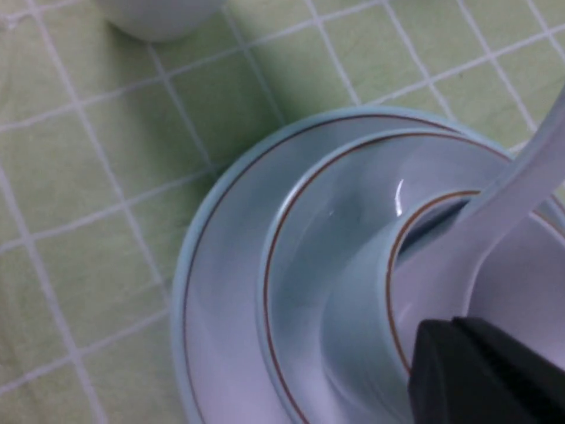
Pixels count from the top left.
Q: Pixel (x=190, y=391) to pixel (x=307, y=23), how far? Report lengths in mm. Answer in JSON.
A: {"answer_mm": 181}
Q: What's the distance to pixel (x=307, y=23) from the camera position? Report lengths in mm. Answer in JSON.
A: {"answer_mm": 266}
Q: What is the depth value of pixel (x=190, y=391)? Report lengths in mm. Answer in JSON.
A: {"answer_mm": 189}
Q: What's the camera's distance to pixel (x=309, y=379)? Report lengths in mm. Answer in JSON.
A: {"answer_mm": 191}
Q: What depth would a depth sensor at the camera report for pixel (x=197, y=55)? Report lengths in mm. Answer in JSON.
A: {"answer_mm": 247}
Q: Guess how far pixel (x=308, y=343) is from the lens. Report lengths in mm. Answer in JSON.
A: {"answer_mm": 194}
Q: please estimate depth for pixel (x=335, y=212)
Report lengths in mm. Answer in JSON.
A: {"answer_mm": 199}
Q: How far away from the viewer does pixel (x=128, y=186) sit? Report lengths in mm. Answer in JSON.
A: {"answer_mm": 222}
